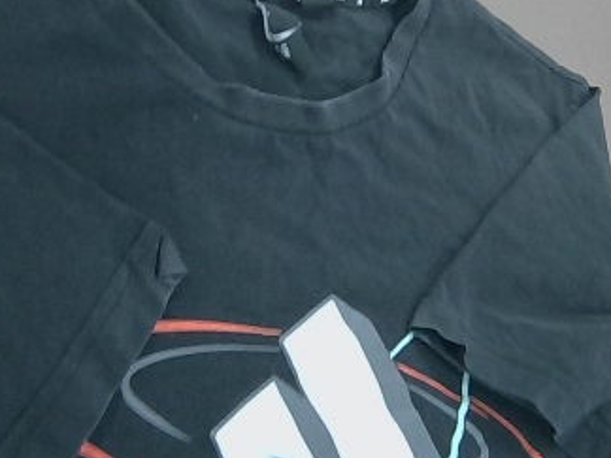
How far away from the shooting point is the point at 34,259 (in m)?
0.315

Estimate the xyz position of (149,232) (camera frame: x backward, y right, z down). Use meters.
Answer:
(-0.344, -0.061, 0.001)

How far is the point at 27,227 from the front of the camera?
31.7cm

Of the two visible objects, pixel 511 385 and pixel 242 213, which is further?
pixel 511 385

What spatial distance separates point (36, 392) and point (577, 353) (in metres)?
0.261

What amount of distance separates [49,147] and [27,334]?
72 mm

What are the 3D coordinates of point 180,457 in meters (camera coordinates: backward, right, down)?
(-0.327, -0.046, 0.085)

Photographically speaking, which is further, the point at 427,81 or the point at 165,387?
the point at 427,81

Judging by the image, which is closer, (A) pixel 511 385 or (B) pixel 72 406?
(B) pixel 72 406

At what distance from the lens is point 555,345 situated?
42.9 cm

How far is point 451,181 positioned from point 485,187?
0.025 metres

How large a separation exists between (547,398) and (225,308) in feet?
0.546

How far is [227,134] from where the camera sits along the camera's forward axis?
378 millimetres

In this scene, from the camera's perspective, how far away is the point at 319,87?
421mm

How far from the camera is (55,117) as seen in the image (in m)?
0.336

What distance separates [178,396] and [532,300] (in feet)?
0.686

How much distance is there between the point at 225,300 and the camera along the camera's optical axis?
35.6 centimetres

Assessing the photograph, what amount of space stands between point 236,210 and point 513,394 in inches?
6.17

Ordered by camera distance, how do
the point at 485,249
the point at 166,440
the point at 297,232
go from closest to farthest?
1. the point at 166,440
2. the point at 297,232
3. the point at 485,249

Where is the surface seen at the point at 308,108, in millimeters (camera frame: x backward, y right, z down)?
(-403, 1, -56)

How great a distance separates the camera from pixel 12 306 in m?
0.305

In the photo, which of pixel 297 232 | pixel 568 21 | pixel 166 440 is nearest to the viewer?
pixel 166 440

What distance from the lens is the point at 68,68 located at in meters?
0.345
